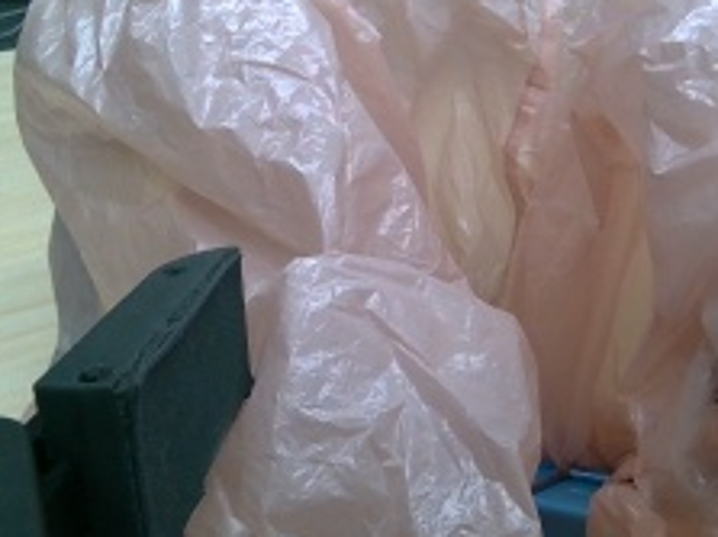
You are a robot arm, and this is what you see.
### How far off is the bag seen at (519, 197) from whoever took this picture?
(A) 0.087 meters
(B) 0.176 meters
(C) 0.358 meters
(B)

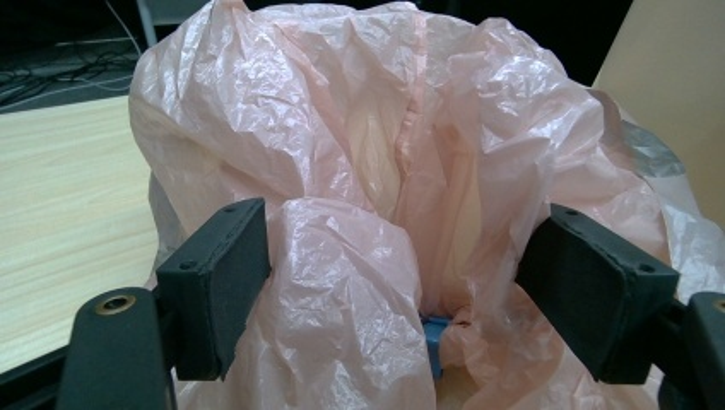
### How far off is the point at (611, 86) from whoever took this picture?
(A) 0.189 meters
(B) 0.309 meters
(A)

